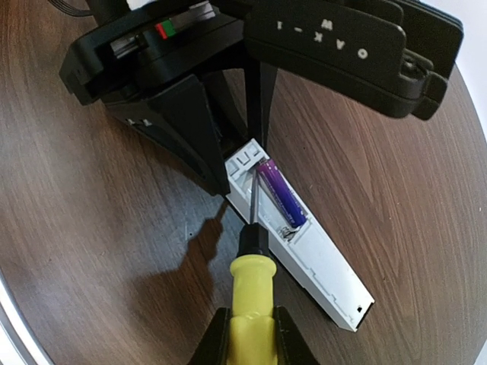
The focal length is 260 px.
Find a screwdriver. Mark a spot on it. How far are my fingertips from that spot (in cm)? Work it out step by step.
Where the fingertips would meet: at (251, 319), depth ~ 9.2 cm
Screwdriver: at (253, 326), depth ~ 7.6 cm
Ahead = object depth - fingertip depth = 7.6 - 9.2 = -1.6 cm
Right of the fingertips ~ 0.0 cm
Down from the fingertips ~ -0.7 cm
Straight-line distance = sqrt(ahead**2 + right**2 + down**2) = sqrt((-1.6)**2 + 0.0**2 + (-0.7)**2) = 1.7 cm
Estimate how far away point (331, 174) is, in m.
0.191
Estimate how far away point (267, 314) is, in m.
0.082
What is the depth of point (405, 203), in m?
0.222
